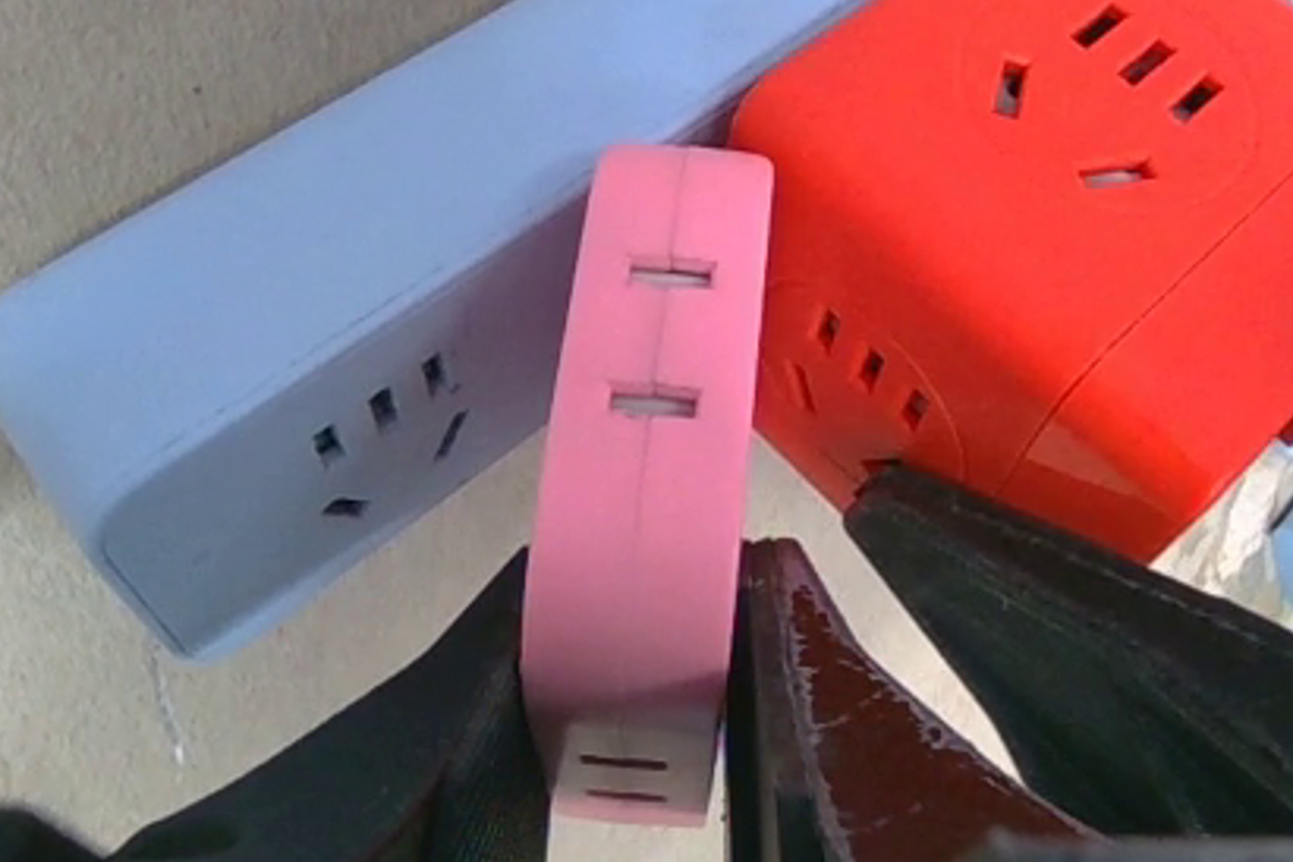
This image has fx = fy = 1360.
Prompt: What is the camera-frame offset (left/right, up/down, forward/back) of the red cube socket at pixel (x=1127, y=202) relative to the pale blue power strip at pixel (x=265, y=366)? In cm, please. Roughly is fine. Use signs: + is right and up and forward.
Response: (8, 2, 1)

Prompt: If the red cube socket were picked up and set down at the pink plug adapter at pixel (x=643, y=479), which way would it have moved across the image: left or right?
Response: left

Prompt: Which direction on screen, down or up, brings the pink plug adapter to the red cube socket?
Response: up

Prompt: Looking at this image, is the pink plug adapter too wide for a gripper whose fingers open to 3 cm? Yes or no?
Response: No.

